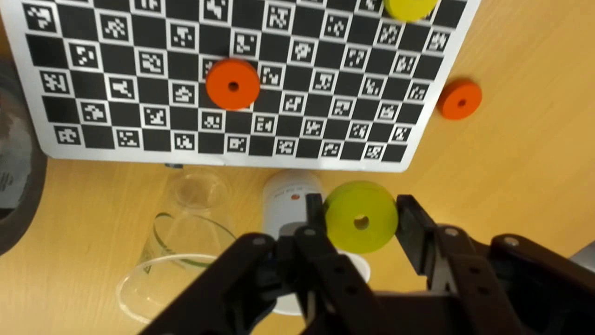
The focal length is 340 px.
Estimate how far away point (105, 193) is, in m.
0.305
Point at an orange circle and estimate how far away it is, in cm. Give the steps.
Pixel: (232, 77)
Endpoints: (206, 84), (259, 84)
Size in the image = 259 − 206 = 53 px
Real size ≈ 3.6 cm
Depth = focal length × real size / size in the image = 340 × 3.6 / 53 = 23.1 cm
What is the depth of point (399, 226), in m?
0.163
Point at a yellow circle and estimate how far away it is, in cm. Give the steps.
Pixel: (354, 222)
Endpoints: (357, 181), (366, 252)
Size in the image = √((366 − 357)² + (252 − 181)²) = 72 px
Real size ≈ 3.5 cm
Depth = focal length × real size / size in the image = 340 × 3.5 / 72 = 16.5 cm
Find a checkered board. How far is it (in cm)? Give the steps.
Pixel: (116, 57)
Endpoints: (23, 85), (443, 85)
Size in the image = 443 − 23 = 420 px
Real size ≈ 29.6 cm
Depth = focal length × real size / size in the image = 340 × 29.6 / 420 = 24.0 cm
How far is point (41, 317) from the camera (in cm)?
41.1
